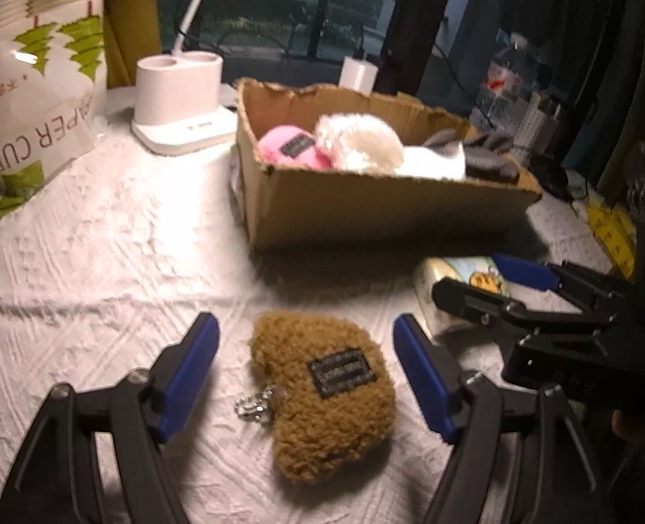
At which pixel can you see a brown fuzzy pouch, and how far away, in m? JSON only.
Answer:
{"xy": [328, 390], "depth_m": 0.102}

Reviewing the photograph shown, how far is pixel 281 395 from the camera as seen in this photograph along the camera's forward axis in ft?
0.341

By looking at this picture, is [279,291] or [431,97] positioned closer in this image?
[279,291]

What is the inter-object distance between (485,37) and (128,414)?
93.35 inches

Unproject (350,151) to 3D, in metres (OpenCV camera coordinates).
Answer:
(0.017, -0.062, 0.159)

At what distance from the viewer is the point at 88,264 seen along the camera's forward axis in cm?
13.2

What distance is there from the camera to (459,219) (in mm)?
204

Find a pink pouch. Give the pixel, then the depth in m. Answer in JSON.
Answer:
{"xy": [289, 151], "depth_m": 0.194}

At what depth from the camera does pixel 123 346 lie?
4.48 inches

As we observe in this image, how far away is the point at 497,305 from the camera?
12.5cm

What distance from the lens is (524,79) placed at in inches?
13.51

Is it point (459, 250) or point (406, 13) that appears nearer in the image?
point (459, 250)

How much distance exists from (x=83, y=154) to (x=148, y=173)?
8.4 cm

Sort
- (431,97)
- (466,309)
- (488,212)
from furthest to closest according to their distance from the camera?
1. (431,97)
2. (488,212)
3. (466,309)

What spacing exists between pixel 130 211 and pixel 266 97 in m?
0.134

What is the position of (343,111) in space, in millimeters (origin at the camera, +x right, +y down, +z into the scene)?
(20, -130, 235)

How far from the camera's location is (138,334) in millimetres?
121

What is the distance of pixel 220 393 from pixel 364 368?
0.208 feet

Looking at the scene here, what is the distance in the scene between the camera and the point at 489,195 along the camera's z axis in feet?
0.603
